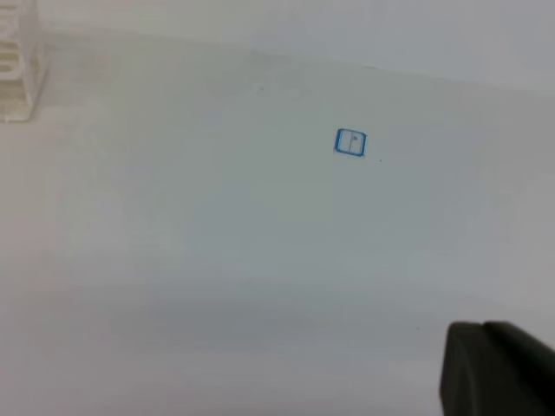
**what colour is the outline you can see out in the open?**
blue

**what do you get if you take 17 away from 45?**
45 minus 17 is 28.

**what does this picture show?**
a mostly bare pale surface with a small blue-outlined rectangle on it, part of a cream slotted object in one corner and a dark blurry shape in another.

**I want to know how far the desk near 218,243 is from pixel 171,341. In mm, please. Tell me briefly.**
Estimated: 67mm.

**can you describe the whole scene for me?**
a plain, pale surface fills most of the view and is nearly empty. there's a small blue-outlined rectangle toward the upper right, and part of a cream-coloured object with slots or bars in the top left corner. a dark, blurry shape pokes in at the bottom right, probably part of the gripper.

